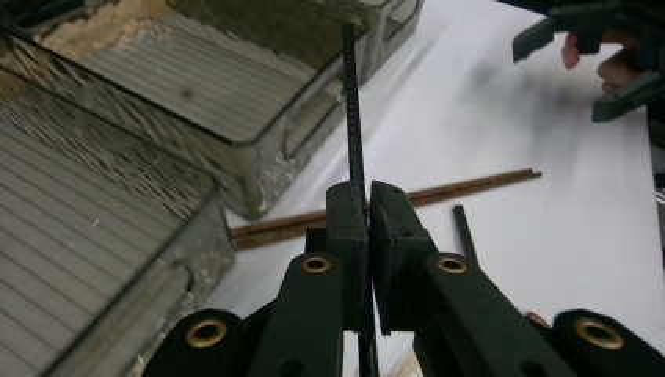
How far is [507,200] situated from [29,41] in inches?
13.34

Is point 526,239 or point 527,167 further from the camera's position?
point 527,167

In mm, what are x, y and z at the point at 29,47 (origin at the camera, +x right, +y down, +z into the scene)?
(-181, -84, 202)

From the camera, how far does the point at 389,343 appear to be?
0.196m

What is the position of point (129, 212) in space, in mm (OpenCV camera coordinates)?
(-134, 16, 224)

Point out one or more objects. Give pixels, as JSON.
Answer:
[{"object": "thin black chopstick", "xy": [356, 118]}]

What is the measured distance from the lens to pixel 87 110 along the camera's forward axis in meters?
0.174

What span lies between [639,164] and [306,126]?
0.308m

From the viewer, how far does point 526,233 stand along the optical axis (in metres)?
0.251

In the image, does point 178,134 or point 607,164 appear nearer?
point 178,134

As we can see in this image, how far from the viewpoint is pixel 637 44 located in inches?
10.35

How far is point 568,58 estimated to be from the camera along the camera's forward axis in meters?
0.302

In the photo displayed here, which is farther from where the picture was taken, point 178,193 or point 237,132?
point 237,132

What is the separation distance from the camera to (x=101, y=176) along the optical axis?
9.36 inches

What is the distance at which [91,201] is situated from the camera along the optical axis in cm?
22.5

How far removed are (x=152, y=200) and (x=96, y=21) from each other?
22.1 centimetres

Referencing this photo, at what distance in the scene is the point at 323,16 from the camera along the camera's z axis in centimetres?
28.5

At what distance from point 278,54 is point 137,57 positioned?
0.437 ft
